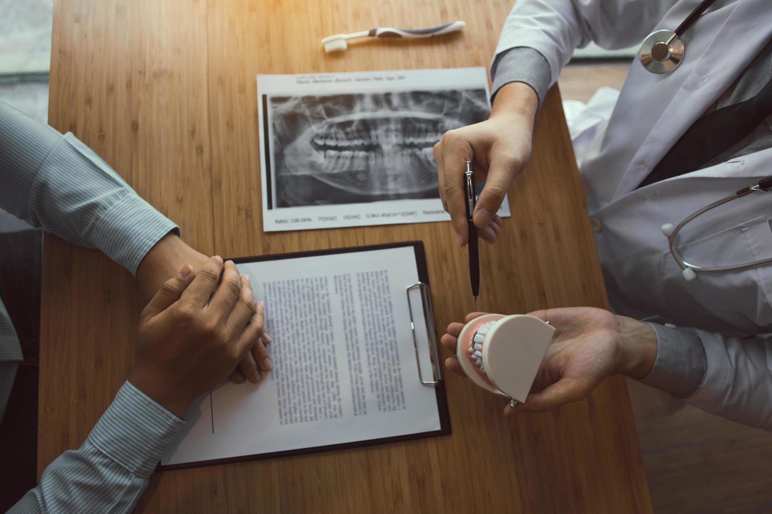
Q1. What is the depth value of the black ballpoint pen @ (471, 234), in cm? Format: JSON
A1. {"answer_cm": 57.1}

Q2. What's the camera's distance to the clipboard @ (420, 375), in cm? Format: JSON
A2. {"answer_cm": 60.0}

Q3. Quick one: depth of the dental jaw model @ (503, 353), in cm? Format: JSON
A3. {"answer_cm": 50.7}

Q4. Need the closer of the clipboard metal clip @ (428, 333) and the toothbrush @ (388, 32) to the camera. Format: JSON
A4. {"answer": "clipboard metal clip"}

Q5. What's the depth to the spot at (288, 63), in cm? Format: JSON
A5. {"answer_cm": 70.0}

